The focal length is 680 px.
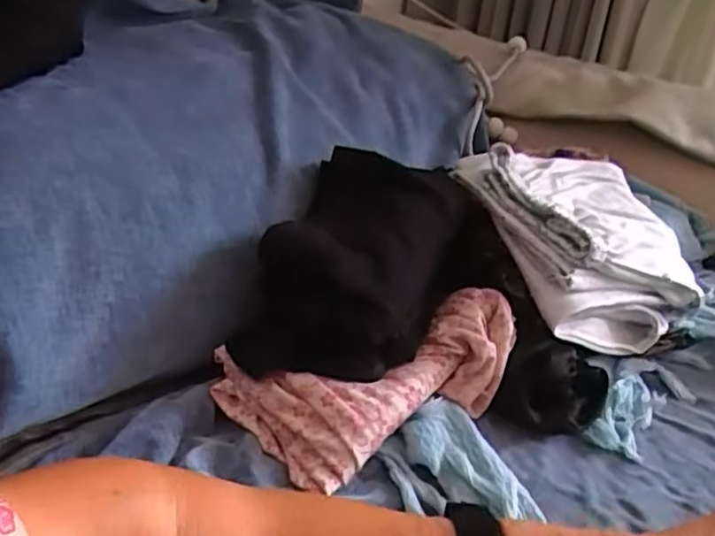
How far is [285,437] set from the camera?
0.481 meters

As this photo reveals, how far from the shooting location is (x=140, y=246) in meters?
0.512

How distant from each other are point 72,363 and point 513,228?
1.272 feet

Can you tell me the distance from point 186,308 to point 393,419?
0.182 metres

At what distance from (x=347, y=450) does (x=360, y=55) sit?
0.536 meters

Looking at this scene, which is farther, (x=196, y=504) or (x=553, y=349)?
(x=553, y=349)

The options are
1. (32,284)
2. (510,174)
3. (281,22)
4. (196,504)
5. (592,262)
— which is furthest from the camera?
(281,22)

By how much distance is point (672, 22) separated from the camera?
1.348 metres

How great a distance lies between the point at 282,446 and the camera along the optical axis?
0.481 metres

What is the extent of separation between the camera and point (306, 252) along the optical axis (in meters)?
0.543

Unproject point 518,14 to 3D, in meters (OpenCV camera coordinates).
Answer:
(0.357, -0.564, 1.505)

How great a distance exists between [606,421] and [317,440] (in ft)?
0.794

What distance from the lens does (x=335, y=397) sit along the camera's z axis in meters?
0.488

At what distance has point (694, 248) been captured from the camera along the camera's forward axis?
79.8 cm

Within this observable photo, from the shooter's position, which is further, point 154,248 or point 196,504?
point 154,248

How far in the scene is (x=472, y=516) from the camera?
1.047 ft

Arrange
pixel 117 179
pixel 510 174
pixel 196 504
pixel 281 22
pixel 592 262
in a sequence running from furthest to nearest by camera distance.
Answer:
pixel 281 22 → pixel 510 174 → pixel 592 262 → pixel 117 179 → pixel 196 504

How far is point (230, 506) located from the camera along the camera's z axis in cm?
28.5

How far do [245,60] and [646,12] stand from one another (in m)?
0.991

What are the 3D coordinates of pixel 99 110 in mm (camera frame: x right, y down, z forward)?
(-211, -129, 553)

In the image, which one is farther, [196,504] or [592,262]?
[592,262]

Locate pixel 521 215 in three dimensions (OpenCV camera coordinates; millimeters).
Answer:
(150, -48, 620)

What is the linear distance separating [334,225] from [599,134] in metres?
0.481
